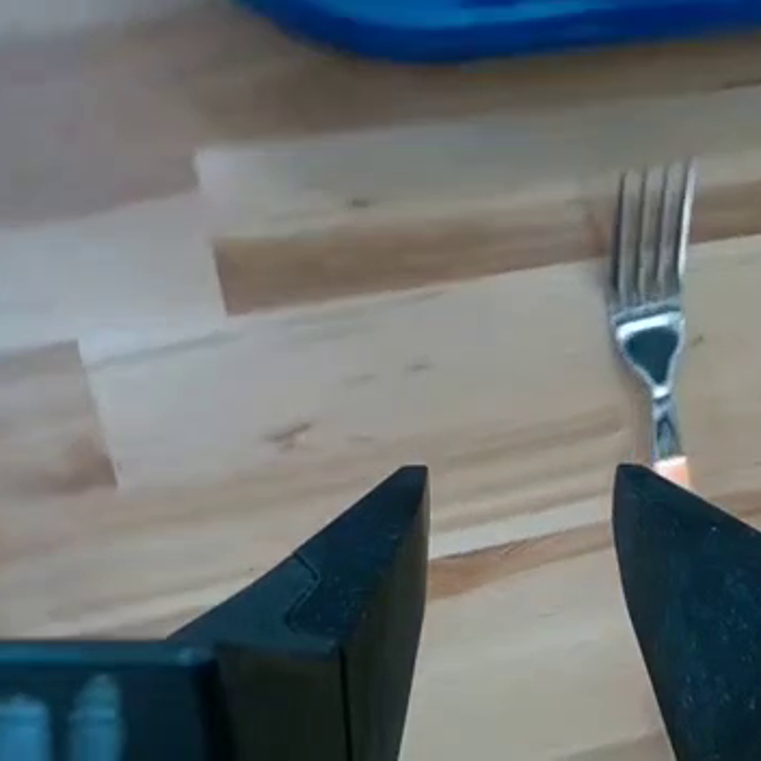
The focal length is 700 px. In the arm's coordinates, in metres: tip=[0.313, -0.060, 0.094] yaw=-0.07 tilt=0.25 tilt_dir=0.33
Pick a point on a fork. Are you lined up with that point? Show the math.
Fork: at (656, 189)
Going straight down, the gripper lands at: (418, 356)
Error right in the image ≈ 0.073 m
Error up in the image ≈ 0.048 m
Image right, in the arm's axes = (cos(yaw), sin(yaw)) = (cos(-0.07), sin(-0.07)) = (0.998, -0.070)
Image up, in the arm's axes = (-sin(yaw), cos(yaw)) = (0.070, 0.998)
Move = error right × image right + error up × image up = 0.073 × (0.998, -0.070) + 0.048 × (0.070, 0.998) = (0.076, 0.043) m
Target = tip + move = (0.313, -0.060) + (0.076, 0.043) = (0.389, -0.017) m
Distance to move = √(0.076² + 0.043²) = 0.087 m
Lined up (within 0.02 m)? 0.087 ≥ 0.02, so no
